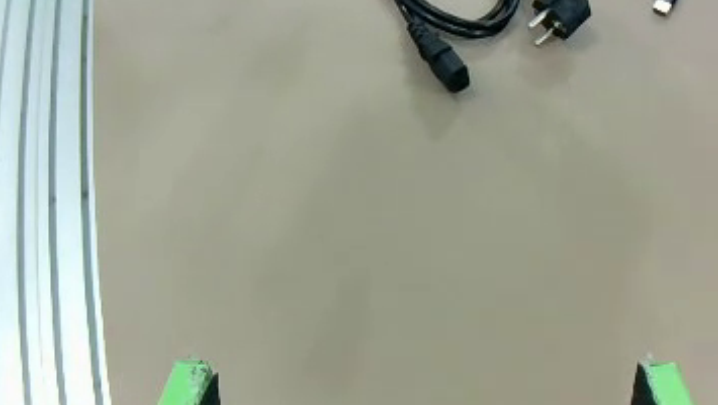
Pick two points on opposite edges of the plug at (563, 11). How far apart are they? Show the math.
Physical span: about 4.1 cm
Endpoints: (532, 8), (589, 15)
Apparent span = sqrt((589 - 532)^2 + (15 - 8)^2) = 57 px
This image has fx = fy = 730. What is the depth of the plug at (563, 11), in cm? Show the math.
Distance from the camera = focal length * physical span / apparent span = 730 * 4.1 / 57 = 52.5 cm
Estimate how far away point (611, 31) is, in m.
0.53
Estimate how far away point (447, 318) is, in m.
0.41
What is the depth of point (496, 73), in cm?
49.8
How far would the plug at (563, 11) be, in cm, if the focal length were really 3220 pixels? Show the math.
Distance from the camera = focal length * physical span / apparent span = 3220 * 4.1 / 57 = 231.6 cm
